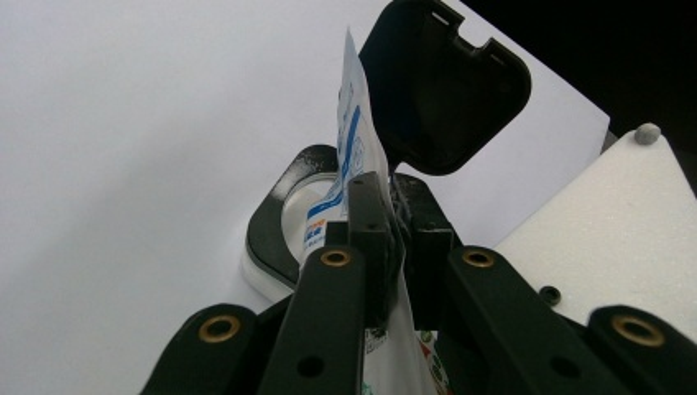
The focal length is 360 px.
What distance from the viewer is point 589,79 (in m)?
0.822

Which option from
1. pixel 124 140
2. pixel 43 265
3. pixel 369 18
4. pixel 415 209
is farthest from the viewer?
pixel 369 18

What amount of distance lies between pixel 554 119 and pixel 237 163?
345 mm

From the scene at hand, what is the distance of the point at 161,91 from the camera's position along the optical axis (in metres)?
0.261

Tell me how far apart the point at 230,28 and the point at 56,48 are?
4.88 inches

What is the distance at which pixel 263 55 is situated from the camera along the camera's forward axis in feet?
0.994

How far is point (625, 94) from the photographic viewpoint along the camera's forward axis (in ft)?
2.657

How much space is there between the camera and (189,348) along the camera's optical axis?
55 mm

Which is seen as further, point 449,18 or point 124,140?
point 124,140

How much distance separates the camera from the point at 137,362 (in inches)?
7.75

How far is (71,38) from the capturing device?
25.5cm

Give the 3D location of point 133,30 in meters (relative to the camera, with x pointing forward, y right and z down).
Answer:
(0.273, -0.165, -0.129)

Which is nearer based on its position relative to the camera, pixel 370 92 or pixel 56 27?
pixel 370 92

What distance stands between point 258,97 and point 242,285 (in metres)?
0.148

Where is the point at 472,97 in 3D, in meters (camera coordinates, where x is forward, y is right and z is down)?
(0.158, 0.055, -0.044)

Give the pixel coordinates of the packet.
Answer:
(354,124)

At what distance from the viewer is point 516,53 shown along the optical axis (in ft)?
1.375

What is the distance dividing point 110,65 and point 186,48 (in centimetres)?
5.5
